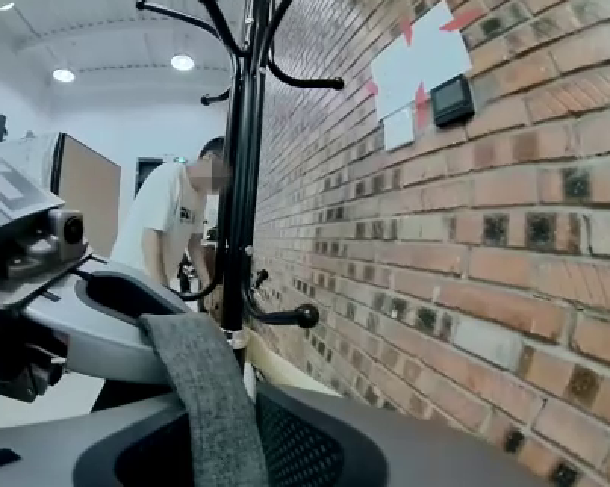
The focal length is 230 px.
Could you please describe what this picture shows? A person in a white T-shirt leans forward behind a black coat stand beside a brick wall, with grey equipment and a dark grey fabric strap in the foreground.
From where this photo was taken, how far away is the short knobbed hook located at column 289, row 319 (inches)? 7.4 in
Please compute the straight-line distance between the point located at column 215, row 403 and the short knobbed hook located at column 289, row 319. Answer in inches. 4.4 in
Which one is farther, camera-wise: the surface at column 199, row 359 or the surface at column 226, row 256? the surface at column 226, row 256
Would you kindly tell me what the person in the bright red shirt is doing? The shirt is white; they're leaning forward.
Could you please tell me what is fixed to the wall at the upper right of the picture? White sheets of paper held with red tape are there, next to a small black device.
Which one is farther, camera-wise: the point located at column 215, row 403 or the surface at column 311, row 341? the surface at column 311, row 341
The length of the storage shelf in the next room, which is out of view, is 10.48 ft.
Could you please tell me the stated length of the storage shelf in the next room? The storage shelf's stated length is 10.48 ft.
